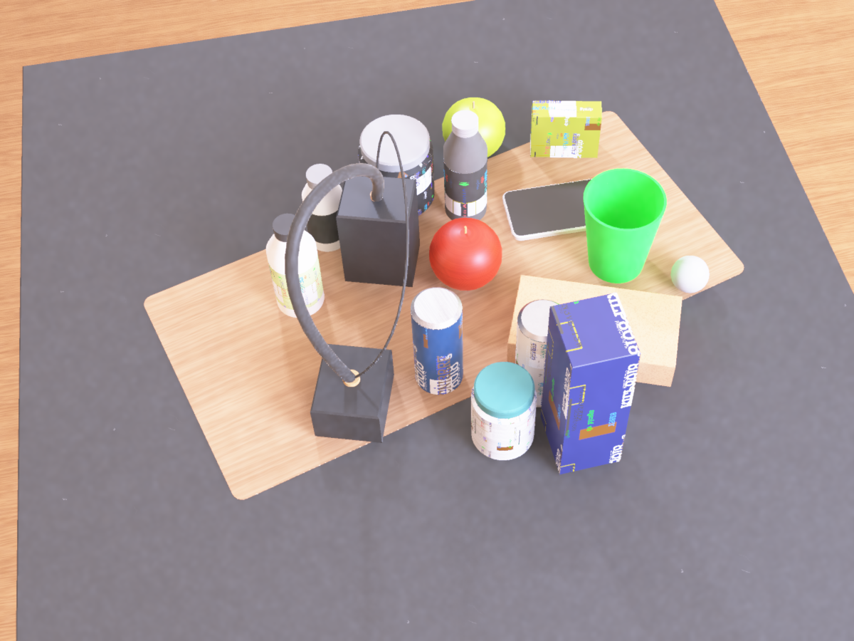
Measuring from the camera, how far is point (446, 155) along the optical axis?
1427mm

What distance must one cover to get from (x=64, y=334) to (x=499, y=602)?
0.590 m

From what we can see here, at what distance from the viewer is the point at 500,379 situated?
49.63 inches

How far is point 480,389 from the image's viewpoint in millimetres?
1254

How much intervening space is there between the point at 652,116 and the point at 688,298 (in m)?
0.291

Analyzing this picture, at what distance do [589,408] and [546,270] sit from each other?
293mm

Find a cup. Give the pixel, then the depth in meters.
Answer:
[621,209], 1.443 meters

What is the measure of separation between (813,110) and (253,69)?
1.627m

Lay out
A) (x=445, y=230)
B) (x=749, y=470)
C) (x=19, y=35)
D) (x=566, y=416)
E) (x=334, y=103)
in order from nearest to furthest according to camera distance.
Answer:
1. (x=566, y=416)
2. (x=749, y=470)
3. (x=445, y=230)
4. (x=334, y=103)
5. (x=19, y=35)

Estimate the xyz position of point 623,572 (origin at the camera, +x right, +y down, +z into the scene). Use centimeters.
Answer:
(19.6, 25.1, 124.2)

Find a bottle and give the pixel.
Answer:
(465,169)

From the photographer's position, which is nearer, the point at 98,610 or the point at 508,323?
the point at 98,610

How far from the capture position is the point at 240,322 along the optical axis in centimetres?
143.3

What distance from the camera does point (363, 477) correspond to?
1.312 meters

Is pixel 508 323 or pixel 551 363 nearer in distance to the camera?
pixel 551 363

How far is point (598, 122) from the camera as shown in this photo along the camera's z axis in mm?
1510

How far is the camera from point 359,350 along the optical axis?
1.341m

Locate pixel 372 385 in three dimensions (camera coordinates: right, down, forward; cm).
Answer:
(-5.7, 6.9, 131.4)

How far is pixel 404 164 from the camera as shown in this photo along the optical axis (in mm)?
1431
